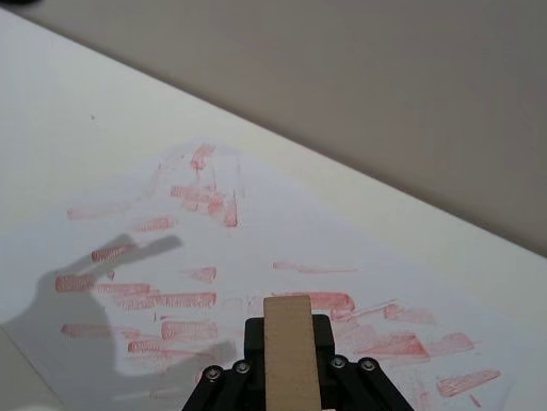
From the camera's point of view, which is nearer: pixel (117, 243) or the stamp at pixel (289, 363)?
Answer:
The stamp at pixel (289, 363).
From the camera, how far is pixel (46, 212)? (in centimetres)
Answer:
29.5 cm.
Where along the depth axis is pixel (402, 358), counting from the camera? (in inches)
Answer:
9.6 in.
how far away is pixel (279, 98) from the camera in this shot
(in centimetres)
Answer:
38.5 cm.
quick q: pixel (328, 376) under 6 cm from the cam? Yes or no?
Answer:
No.
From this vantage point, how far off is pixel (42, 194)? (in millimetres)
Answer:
307 mm.
